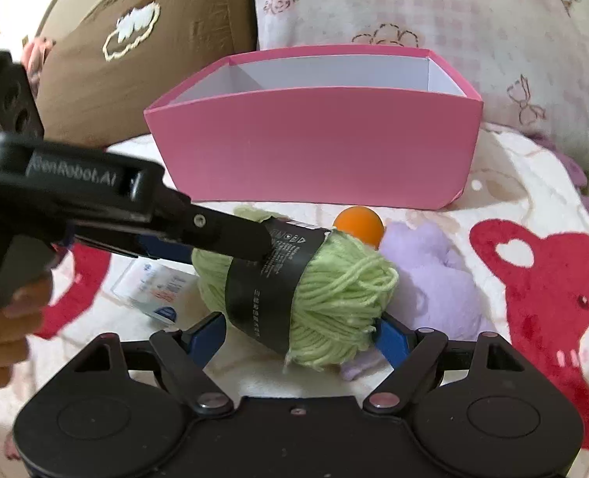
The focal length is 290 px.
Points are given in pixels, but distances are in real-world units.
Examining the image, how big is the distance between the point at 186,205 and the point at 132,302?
0.459 feet

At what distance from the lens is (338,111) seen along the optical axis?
194 millimetres

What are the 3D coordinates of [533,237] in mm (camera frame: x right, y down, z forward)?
(213, -4, 194)

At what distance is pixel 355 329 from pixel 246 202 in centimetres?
20.3

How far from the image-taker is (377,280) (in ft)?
0.346

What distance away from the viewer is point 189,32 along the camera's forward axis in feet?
1.098

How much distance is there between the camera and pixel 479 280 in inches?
7.15

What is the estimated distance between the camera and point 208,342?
109 millimetres

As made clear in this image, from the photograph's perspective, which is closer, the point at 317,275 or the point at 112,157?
the point at 112,157

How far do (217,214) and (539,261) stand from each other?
0.797 ft

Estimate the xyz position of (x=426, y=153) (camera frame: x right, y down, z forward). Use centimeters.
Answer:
(10.2, -6.7, 20.1)

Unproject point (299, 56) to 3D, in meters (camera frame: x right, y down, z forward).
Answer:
(0.006, -0.247, 0.337)

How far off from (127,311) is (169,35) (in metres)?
0.404

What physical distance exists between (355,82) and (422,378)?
1.253ft

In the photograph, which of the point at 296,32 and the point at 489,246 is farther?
the point at 296,32

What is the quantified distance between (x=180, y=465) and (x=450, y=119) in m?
0.229

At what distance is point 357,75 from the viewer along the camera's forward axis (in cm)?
34.0

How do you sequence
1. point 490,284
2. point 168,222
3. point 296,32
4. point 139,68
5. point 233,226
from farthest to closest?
point 139,68, point 296,32, point 490,284, point 233,226, point 168,222

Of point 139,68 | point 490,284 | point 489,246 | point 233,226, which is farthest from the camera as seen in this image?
point 139,68

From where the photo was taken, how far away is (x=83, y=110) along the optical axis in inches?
16.55

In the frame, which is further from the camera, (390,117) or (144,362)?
(390,117)

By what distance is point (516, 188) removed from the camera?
9.36 inches

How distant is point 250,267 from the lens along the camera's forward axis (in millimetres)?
132
